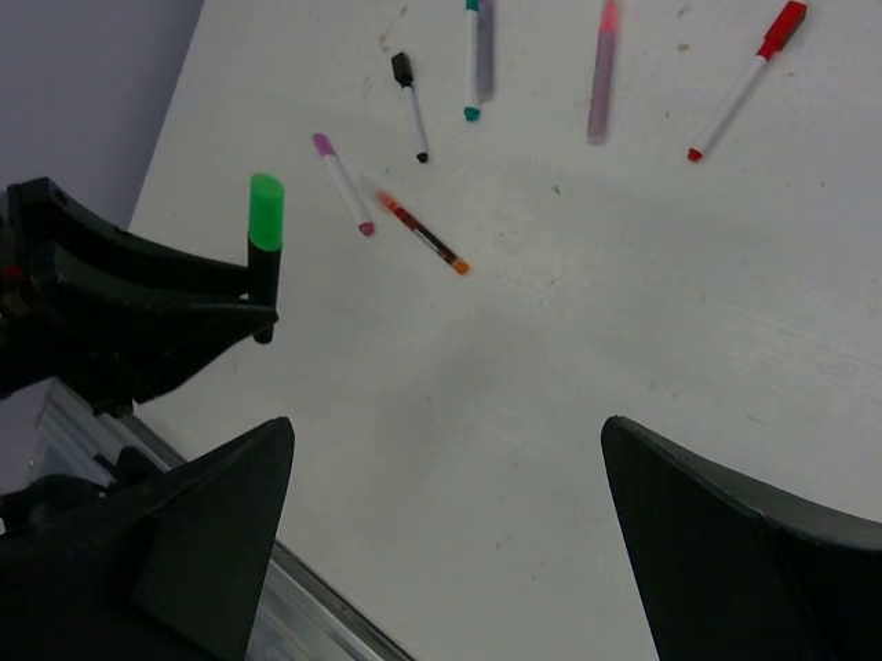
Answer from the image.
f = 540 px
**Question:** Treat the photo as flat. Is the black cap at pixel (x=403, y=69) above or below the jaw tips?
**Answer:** The black cap at pixel (x=403, y=69) appears above the jaw tips in the photo.

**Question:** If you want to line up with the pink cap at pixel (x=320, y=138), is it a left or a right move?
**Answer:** Left, I think.

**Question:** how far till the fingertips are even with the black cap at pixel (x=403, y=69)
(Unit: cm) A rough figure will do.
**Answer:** 40 centimetres in the pointing direction.

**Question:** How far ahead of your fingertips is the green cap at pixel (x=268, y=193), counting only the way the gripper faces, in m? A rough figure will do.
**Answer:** That'd be 0.15 metres.

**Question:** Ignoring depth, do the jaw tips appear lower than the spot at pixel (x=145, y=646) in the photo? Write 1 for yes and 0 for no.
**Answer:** 0.

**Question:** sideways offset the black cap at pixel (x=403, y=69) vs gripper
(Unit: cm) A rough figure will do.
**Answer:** 4 centimetres left, approximately.

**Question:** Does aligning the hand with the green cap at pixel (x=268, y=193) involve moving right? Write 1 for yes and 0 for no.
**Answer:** 0

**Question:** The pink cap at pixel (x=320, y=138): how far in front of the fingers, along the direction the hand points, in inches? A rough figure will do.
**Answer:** The pink cap at pixel (x=320, y=138): 16 inches.

